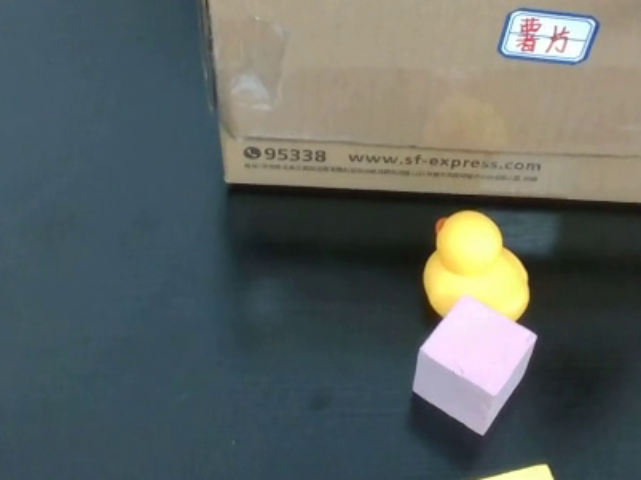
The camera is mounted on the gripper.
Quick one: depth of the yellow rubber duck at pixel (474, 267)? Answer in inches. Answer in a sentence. The yellow rubber duck at pixel (474, 267) lies at roughly 17.1 in from the camera.
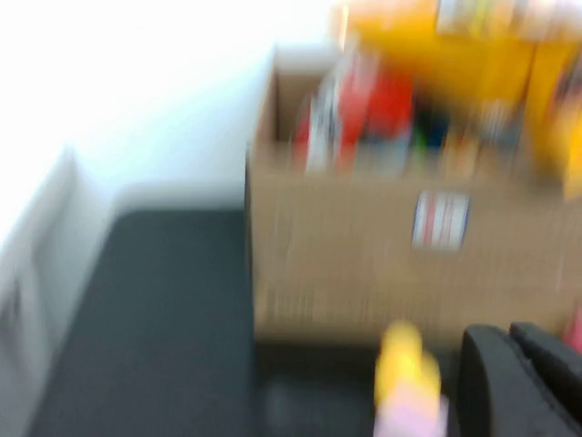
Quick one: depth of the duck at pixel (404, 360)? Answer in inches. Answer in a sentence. The duck at pixel (404, 360) lies at roughly 16.4 in from the camera.
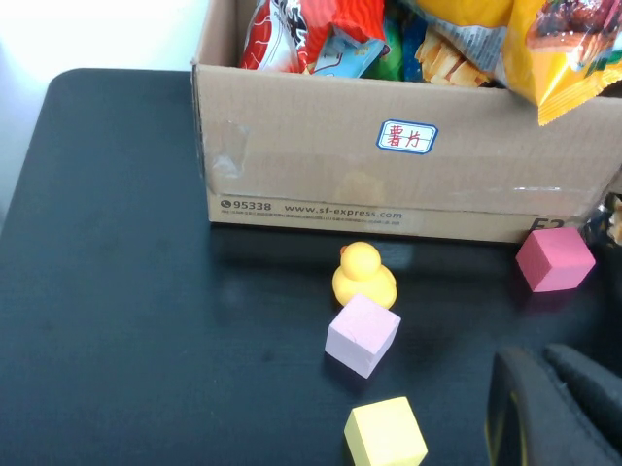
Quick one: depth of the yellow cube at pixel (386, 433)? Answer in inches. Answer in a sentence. The yellow cube at pixel (386, 433) lies at roughly 13.9 in from the camera.
